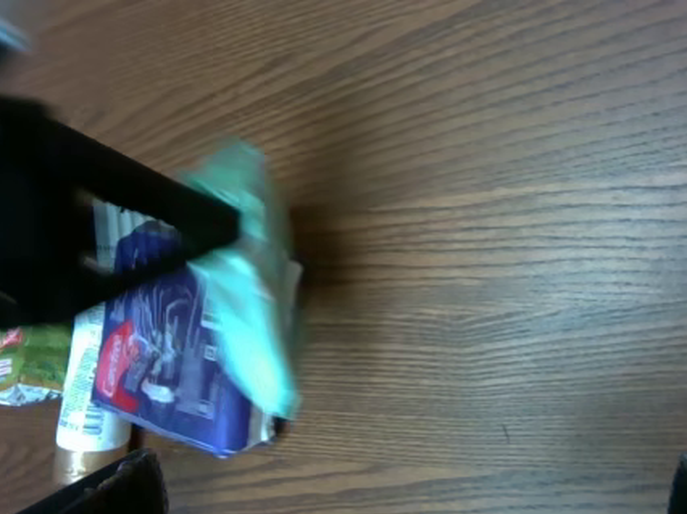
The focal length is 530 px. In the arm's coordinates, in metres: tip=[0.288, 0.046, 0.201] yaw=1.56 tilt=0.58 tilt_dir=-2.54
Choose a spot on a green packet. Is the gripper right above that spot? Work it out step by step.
Green packet: pixel (26, 368)
Where the gripper would land: (550, 364)
Error right in the image: about -0.370 m
Error up in the image: about -0.017 m
Image right, in the arm's axes = (cos(yaw), sin(yaw)) = (cos(1.56), sin(1.56)) = (0.011, 1.000)
Image up, in the arm's axes = (-sin(yaw), cos(yaw)) = (-1.000, 0.011)
Move = error right * image right + error up * image up = -0.370 * (0.011, 1.000) + (-0.017) * (-1.000, 0.011) = (0.013, -0.370) m
Goal = tip + move = (0.288, 0.046) + (0.013, -0.370) = (0.301, -0.324) m
Distance to move = sqrt(0.013^2 + (-0.370)^2) = 0.370 m
Lined up (within 0.02 m)? 0.370 >= 0.02, so no
